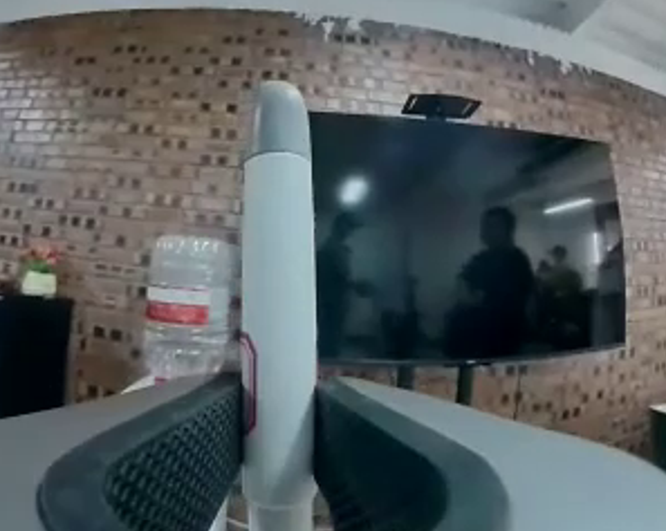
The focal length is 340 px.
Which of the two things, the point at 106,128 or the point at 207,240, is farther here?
the point at 106,128

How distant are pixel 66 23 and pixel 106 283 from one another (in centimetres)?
146.7

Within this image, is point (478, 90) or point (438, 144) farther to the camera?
point (478, 90)

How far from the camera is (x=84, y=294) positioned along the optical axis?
118.8 cm

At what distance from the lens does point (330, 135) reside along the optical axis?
38.21 inches

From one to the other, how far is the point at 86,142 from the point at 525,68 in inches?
91.16

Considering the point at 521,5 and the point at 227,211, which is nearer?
the point at 227,211

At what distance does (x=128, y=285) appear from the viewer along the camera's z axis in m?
1.224

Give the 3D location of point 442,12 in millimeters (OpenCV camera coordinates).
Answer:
(664, -1346, 1528)

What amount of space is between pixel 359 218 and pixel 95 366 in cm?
119.4

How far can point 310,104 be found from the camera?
4.520ft

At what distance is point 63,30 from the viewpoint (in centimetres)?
116.8

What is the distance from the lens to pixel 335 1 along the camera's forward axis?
142.8 centimetres

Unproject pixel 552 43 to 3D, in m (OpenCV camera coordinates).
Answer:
(1.408, -1.256, 1.654)

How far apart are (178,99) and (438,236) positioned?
47.88 inches

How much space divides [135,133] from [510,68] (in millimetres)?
1952

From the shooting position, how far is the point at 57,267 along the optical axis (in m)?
1.167

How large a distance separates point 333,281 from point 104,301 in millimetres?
953

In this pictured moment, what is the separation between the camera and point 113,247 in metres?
1.215

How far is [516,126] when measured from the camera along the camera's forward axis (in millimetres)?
1557

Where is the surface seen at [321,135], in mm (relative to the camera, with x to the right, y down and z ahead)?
(-27, -387, 966)
